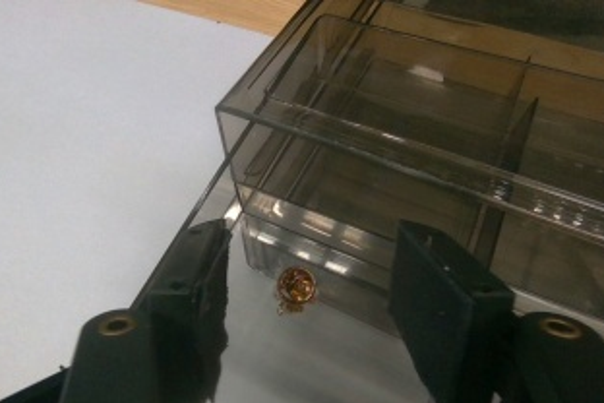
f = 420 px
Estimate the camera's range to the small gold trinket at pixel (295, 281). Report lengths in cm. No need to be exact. Maybe 12 centimetres.
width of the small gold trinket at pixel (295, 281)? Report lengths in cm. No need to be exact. 1 centimetre or so.
